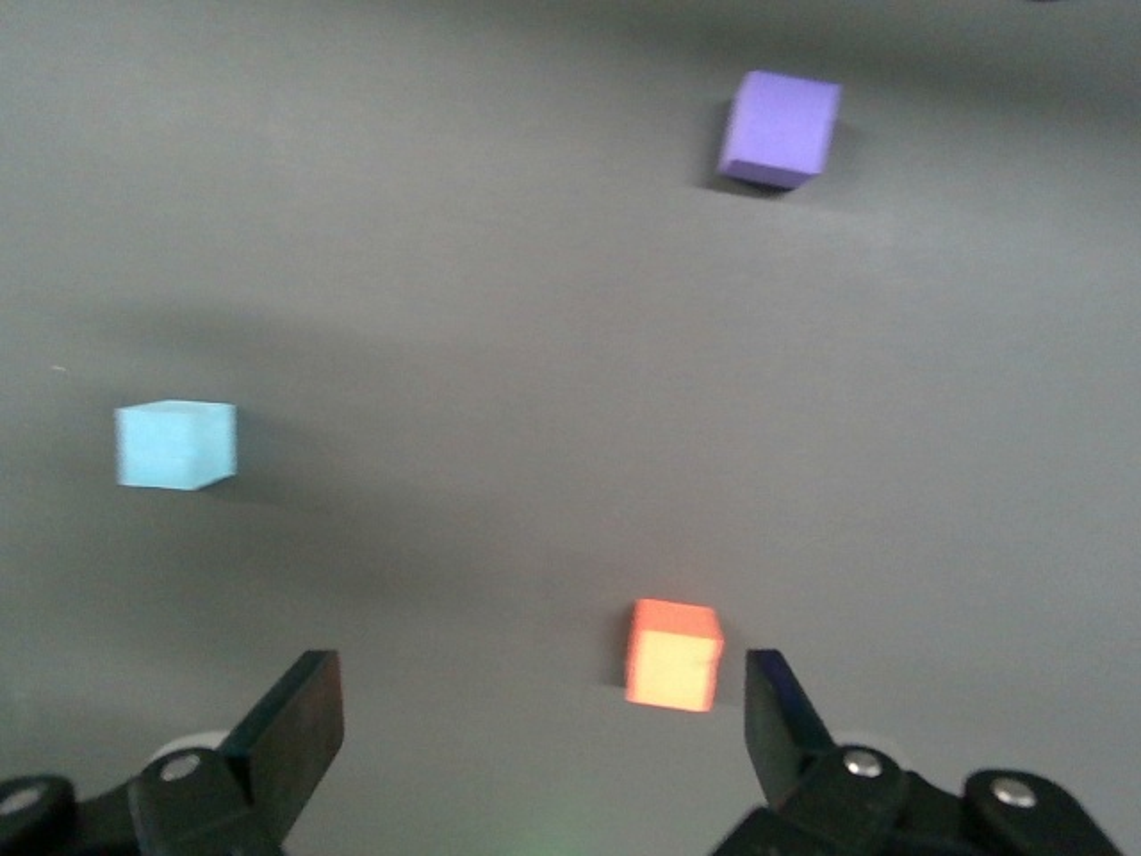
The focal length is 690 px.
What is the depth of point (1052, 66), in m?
0.51
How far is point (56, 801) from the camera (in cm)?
10.0
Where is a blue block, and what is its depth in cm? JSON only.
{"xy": [175, 444], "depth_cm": 53.4}
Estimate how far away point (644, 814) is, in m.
0.63
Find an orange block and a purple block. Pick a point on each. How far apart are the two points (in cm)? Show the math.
Orange block: pixel (674, 637), depth ≈ 53.4 cm
Purple block: pixel (781, 120), depth ≈ 47.0 cm
Difference across the image ≈ 37.9 cm
Depth difference = 53.4 - 47.0 = 6.4 cm
Total distance = √(difference across the image² + depth difference²) = √(37.9² + 6.4²) = 38.4 cm
